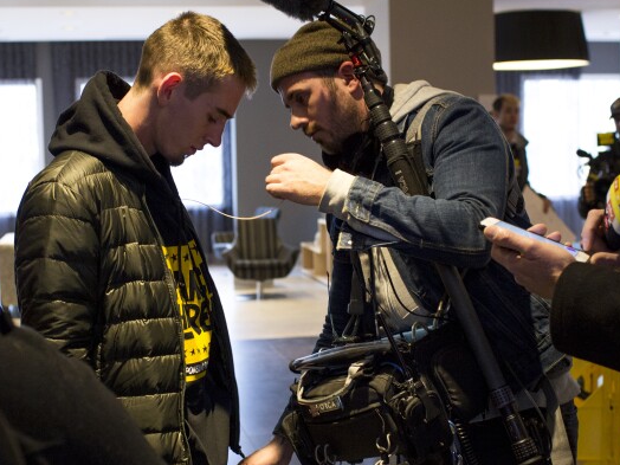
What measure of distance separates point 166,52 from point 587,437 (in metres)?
2.36

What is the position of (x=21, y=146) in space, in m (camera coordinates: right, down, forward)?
(-4.46, -1.34, 15.81)

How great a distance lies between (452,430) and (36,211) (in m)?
0.80

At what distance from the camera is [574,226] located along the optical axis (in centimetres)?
1726

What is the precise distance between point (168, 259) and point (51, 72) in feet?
48.1

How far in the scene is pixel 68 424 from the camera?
0.76 m

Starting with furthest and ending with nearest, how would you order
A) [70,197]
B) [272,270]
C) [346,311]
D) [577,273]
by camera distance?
[272,270], [346,311], [70,197], [577,273]

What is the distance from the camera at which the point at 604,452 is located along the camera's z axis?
11.6 ft

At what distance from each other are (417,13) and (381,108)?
22.8ft

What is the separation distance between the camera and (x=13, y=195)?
52.7 ft

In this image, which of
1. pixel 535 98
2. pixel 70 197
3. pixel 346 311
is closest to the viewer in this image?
pixel 70 197

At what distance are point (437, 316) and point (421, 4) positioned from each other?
23.4 feet

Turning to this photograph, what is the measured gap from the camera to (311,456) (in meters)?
1.83

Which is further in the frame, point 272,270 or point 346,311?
point 272,270

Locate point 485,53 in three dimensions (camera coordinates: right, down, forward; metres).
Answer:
(1.52, -1.54, 8.69)

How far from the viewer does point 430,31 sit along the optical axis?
8559 mm

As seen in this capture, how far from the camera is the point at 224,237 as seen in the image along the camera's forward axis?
13769mm

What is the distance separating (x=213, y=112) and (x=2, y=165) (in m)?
14.8

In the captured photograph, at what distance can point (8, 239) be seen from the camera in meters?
7.58

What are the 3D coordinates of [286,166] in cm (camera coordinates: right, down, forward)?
(-4, -12, 182)

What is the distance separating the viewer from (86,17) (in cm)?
1290

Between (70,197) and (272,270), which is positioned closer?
(70,197)

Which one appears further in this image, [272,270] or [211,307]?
[272,270]
